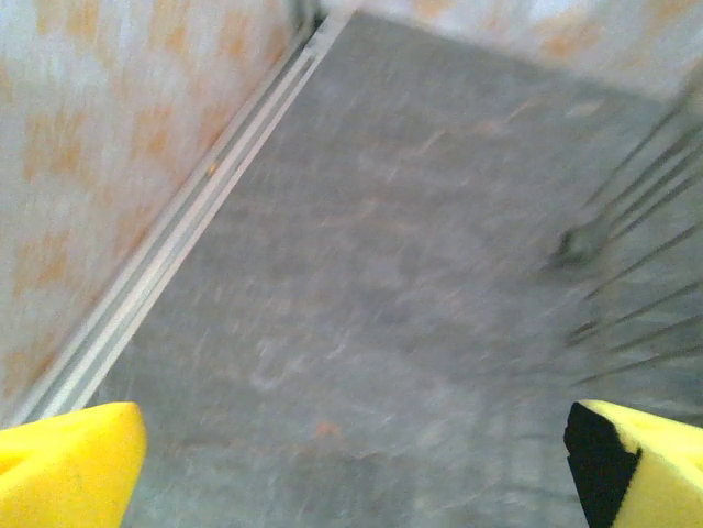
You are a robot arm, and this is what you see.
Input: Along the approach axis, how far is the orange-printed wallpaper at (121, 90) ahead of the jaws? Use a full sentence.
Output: Moving straight along its axis, the tool tip reaches the level of the orange-printed wallpaper at (121, 90) after 29.0 cm.
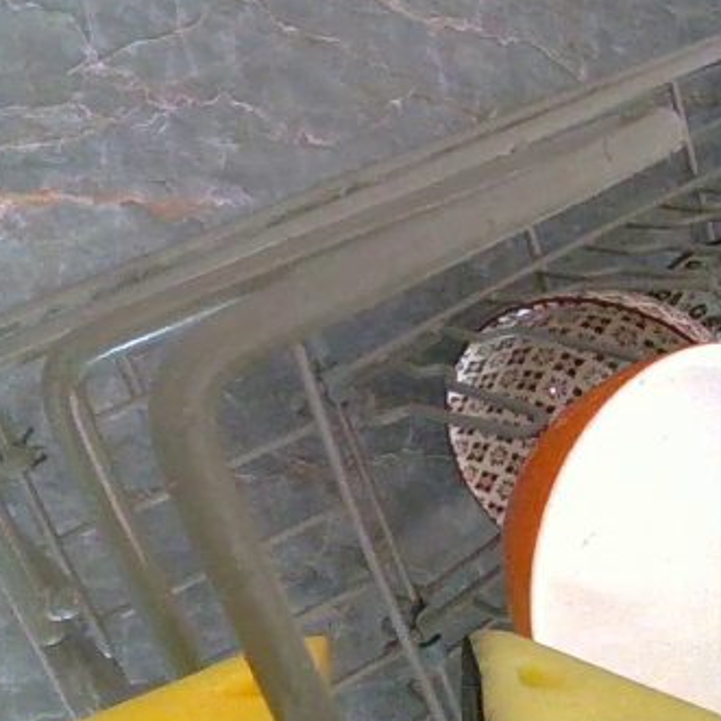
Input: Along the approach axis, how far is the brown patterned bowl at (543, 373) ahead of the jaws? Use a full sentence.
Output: Moving straight along its axis, the tool tip reaches the level of the brown patterned bowl at (543, 373) after 20.4 cm.
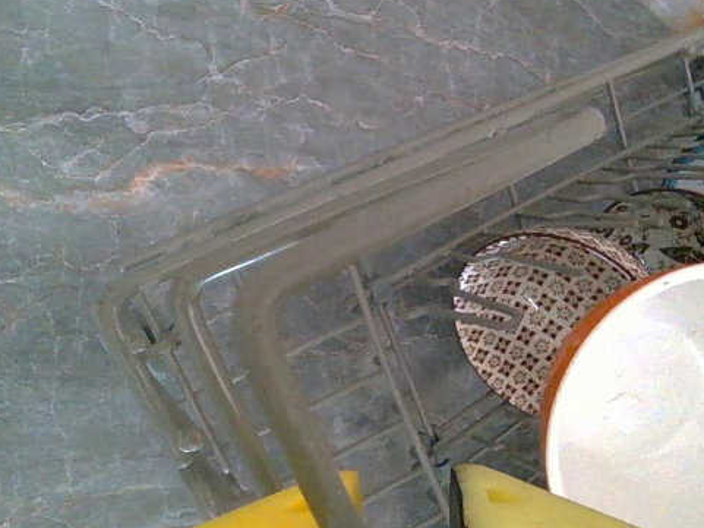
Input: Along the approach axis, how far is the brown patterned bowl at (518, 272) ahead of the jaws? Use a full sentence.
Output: Moving straight along its axis, the tool tip reaches the level of the brown patterned bowl at (518, 272) after 19.4 cm.
